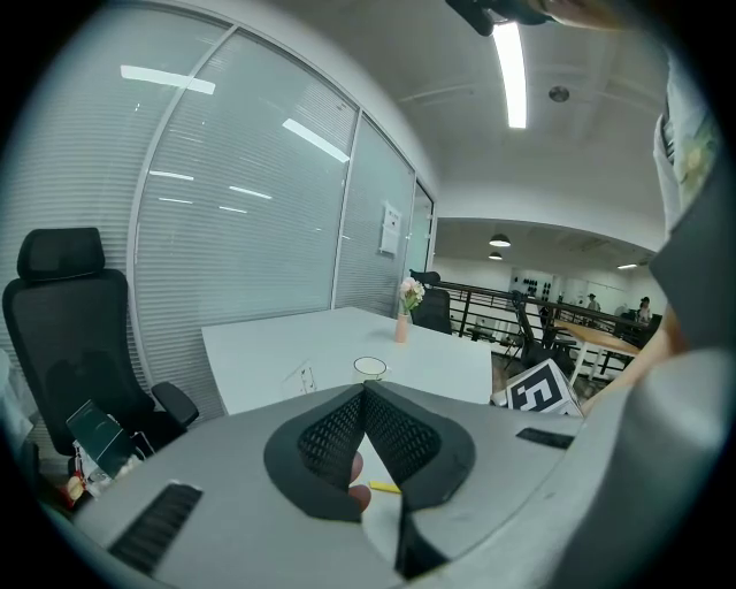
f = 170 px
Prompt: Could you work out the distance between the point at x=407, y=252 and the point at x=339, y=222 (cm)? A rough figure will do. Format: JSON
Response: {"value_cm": 115}

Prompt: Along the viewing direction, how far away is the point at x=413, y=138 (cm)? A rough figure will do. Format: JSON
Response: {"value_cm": 174}

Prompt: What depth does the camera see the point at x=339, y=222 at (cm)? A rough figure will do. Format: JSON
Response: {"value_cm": 116}

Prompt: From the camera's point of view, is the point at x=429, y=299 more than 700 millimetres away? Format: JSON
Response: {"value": true}

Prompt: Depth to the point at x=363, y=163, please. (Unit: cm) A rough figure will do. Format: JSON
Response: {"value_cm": 122}

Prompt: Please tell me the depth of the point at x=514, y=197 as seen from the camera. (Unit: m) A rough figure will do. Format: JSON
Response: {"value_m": 2.00}

